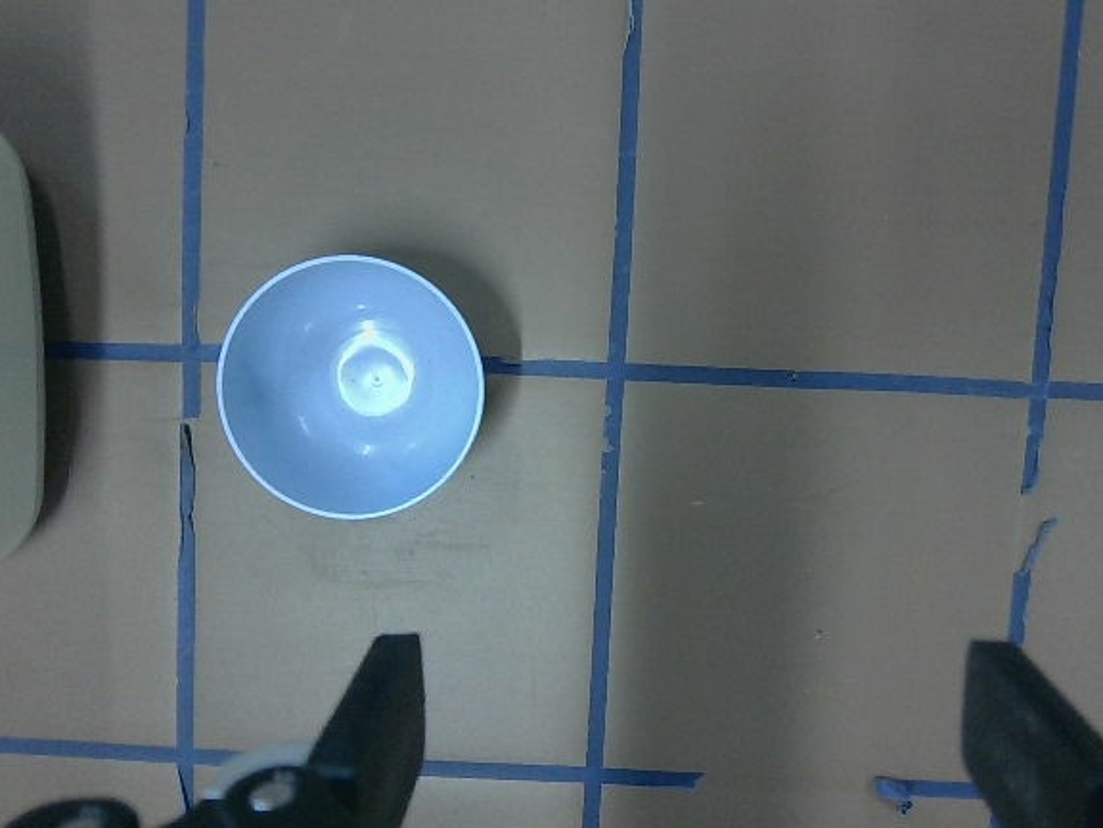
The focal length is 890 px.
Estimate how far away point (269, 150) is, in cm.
50.3
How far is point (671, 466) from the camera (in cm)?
51.5
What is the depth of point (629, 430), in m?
0.514
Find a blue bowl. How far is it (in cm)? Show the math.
Location: (347, 363)
Endpoints: (217, 387), (483, 387)
Span in pixels = 483 − 217 = 266 px
True span ≈ 13.7 cm
Depth = focal length × true span / span in pixels = 890 × 13.7 / 266 = 45.8 cm
